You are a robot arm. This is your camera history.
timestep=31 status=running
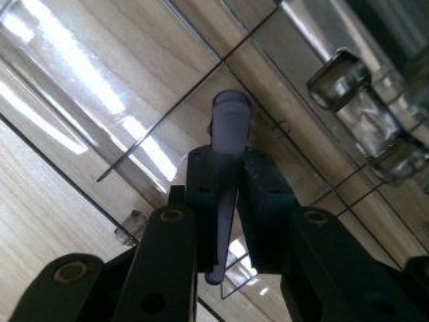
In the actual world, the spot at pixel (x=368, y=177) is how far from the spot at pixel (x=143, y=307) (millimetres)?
Around 118 millimeters, point to point.

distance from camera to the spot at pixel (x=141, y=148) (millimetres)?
About 127 millimeters.

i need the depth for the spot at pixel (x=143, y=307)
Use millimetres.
Looks like 47 millimeters.

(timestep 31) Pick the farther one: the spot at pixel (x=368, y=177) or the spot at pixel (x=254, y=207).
The spot at pixel (x=368, y=177), I'd say.

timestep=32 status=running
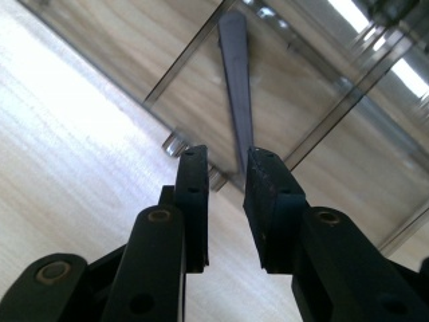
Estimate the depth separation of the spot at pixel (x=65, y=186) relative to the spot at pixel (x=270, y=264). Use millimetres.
79 millimeters behind.

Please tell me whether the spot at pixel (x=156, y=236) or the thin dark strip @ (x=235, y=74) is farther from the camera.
the thin dark strip @ (x=235, y=74)

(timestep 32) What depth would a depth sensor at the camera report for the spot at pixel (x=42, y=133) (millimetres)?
Roughly 154 millimeters from the viewpoint.

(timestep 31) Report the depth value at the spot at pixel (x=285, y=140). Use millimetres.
Close to 127 millimeters.

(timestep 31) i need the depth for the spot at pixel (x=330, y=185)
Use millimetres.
Estimated at 133 millimeters.

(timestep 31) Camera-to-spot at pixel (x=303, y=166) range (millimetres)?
Maybe 130 millimeters.

